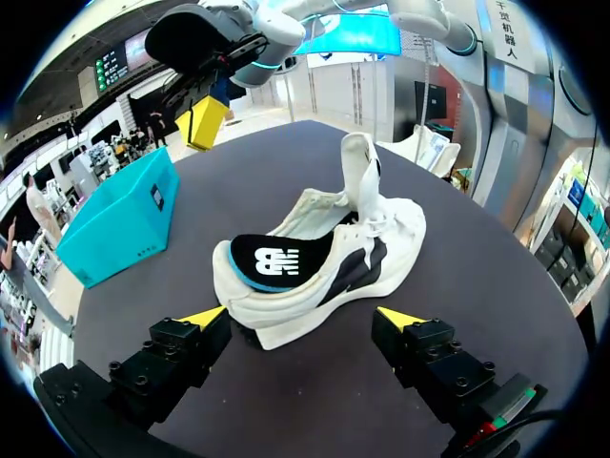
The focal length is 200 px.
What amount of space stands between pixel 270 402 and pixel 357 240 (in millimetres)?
188

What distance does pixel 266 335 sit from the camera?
18.6 centimetres

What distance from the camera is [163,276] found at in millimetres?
287

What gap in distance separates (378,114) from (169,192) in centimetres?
202.5

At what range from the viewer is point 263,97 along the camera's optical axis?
549.9cm

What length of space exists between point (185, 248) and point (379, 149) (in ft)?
1.921

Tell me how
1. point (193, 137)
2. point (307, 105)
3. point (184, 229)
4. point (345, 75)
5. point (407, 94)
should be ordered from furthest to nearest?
point (307, 105) → point (345, 75) → point (407, 94) → point (184, 229) → point (193, 137)

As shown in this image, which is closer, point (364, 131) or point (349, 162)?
point (349, 162)

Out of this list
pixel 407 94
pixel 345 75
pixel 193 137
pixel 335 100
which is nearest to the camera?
pixel 193 137

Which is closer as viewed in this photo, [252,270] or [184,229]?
[252,270]

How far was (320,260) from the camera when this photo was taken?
0.637ft

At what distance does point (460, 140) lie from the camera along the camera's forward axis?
1700mm

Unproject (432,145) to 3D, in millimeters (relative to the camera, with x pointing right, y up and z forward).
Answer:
(942, 644, 1152)

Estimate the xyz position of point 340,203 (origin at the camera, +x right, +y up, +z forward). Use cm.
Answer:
(3.9, 3.2, 20.8)

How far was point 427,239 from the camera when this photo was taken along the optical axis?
0.284 m

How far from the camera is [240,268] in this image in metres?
0.145

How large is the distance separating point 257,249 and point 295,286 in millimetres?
45

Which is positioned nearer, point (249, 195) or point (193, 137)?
point (193, 137)

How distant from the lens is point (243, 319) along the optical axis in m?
0.162

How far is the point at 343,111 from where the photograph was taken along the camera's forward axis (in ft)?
11.517

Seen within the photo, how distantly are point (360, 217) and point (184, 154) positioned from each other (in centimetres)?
477.0

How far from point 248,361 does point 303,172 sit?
419 millimetres

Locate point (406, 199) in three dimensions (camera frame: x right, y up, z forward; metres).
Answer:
(0.146, 0.048, 0.257)
